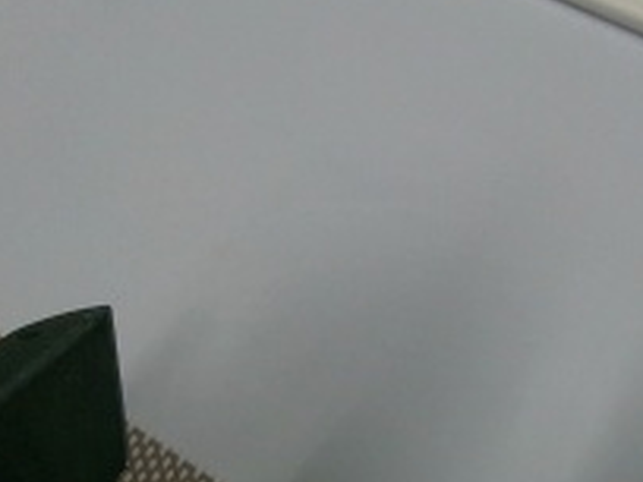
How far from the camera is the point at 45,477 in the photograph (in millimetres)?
72

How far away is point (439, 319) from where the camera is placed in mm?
143

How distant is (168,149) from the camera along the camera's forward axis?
172 millimetres

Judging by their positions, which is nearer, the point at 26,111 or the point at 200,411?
the point at 200,411

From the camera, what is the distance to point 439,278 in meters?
0.15

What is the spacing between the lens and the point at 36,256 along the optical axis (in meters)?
0.15

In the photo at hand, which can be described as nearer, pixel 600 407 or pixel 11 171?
pixel 600 407

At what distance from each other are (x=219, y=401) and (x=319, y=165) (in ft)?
0.21

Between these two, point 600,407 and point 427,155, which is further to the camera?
point 427,155

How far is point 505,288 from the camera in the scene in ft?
0.48

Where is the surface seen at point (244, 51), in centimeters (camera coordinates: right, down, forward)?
(-2.0, -5.1, 19.3)

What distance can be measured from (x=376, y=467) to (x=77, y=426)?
6.4 cm

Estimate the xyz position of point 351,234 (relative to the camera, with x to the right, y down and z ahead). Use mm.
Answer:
(7, -1, 156)

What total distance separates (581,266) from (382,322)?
0.158ft

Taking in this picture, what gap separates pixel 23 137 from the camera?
17.5 centimetres

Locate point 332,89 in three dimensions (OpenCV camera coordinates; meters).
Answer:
(0.003, -0.040, 0.184)

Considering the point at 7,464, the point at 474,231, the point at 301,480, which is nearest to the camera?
the point at 7,464

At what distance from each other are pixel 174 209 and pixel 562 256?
0.09 meters

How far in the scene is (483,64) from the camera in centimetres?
19.0

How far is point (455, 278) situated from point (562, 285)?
24mm

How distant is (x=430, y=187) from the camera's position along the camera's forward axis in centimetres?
16.4

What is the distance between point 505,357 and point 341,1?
12.1cm

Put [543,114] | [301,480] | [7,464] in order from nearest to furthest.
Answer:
[7,464], [301,480], [543,114]
